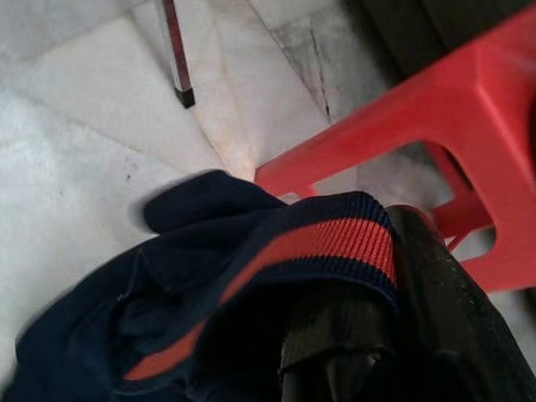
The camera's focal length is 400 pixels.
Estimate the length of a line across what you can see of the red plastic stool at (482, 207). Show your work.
True span ≈ 27.1 cm
Opposite edges: (407, 81), (528, 285)
Span in pixels = sqrt((528 - 407)^2 + (285 - 81)^2) = 237 px
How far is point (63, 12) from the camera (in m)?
0.63
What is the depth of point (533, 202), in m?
0.40
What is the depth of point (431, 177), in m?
0.91
